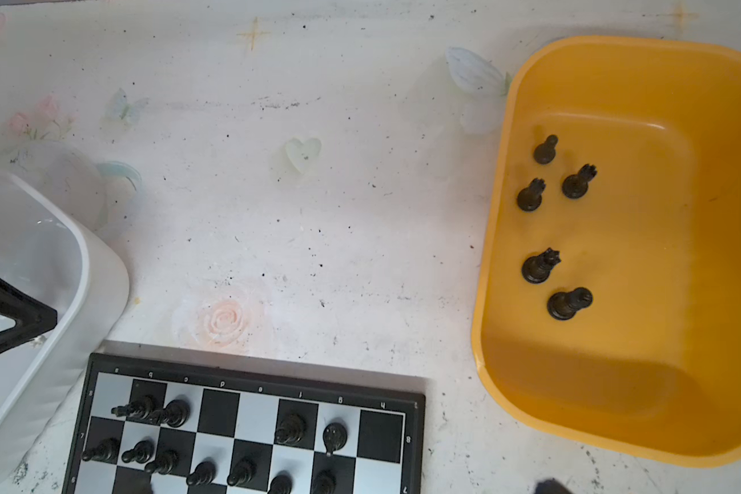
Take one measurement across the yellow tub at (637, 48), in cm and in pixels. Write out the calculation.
Real size ≈ 24.6 cm
Edge pixels: (620, 451), (661, 40)
Apparent size = √((661 - 620)² + (451 - 40)²) = 413 px
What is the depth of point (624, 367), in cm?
27.5
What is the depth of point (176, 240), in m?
0.354
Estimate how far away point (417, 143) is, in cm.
33.6
